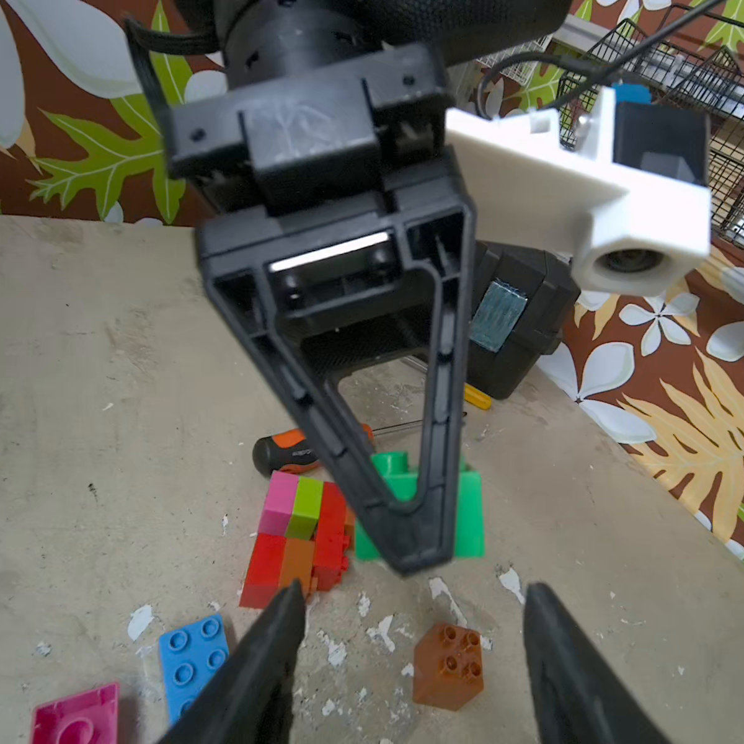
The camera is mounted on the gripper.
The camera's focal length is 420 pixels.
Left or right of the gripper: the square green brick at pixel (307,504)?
Left.
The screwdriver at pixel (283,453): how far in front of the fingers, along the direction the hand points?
Roughly 20.4 cm.
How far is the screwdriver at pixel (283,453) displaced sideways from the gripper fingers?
Left 10.3 cm.
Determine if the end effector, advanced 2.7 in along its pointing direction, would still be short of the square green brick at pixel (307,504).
Yes.
